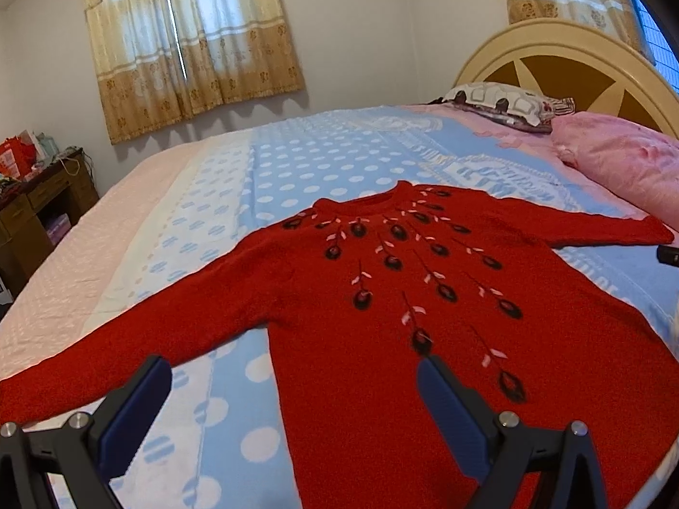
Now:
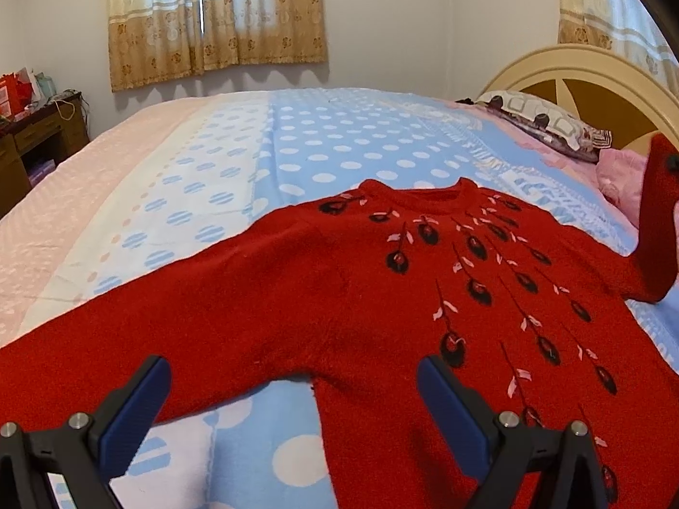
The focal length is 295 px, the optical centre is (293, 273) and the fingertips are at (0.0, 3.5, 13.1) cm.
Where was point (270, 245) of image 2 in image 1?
[246, 255]
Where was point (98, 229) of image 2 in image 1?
[130, 263]
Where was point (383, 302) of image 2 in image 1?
[317, 277]
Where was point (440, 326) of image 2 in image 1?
[356, 287]
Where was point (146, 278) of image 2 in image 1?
[168, 289]
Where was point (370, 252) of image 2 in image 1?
[312, 249]
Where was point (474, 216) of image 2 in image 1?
[403, 209]
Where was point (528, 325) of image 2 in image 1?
[431, 278]
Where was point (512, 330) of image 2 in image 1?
[415, 283]
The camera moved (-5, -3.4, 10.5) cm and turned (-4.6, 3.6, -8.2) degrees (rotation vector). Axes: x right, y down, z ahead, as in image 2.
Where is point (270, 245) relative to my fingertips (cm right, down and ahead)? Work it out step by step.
In image 1: (246, 255)
Lens distortion: small
Corrected for the turn = (246, 255) rotated by (4.6, -3.6, 8.2) degrees = (231, 223)
Disparity in x = 231 - 270 = -39 px
Pixels from centre = 231 - 293 = -62 px
Depth = (focal length * move right - pixels from centre * move ahead) / disparity = (295 * (-5) - (-62) * 10.5) / (-39) = (-1475 - (-651)) / (-39) = -824 / (-39) = 21.1 cm
Right of the camera = (x - centre x) * depth / focal length = (270 - 293) * 21.1 / 295 = -1.6 cm
Down from the camera = (y - centre y) * depth / focal length = (245 - 273) * 21.1 / 295 = -2.0 cm
Offset = (right, down, depth) - fingertips = (-1.6, -2.0, 21.1) - (0.0, 3.5, 13.1) = (-1.6, -5.5, 8.0) cm
Between the fingers? no
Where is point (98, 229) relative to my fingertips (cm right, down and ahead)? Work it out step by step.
In image 1: (130, 263)
Lens distortion: too large to triangulate
Depth ≈ 26.8 cm
Right of the camera ≈ -21.2 cm
Down from the camera ≈ -4.8 cm
Offset = (right, down, depth) - fingertips = (-21.2, -4.8, 26.8) - (0.0, 3.5, 13.1) = (-21.2, -8.3, 13.7) cm
Between the fingers? no
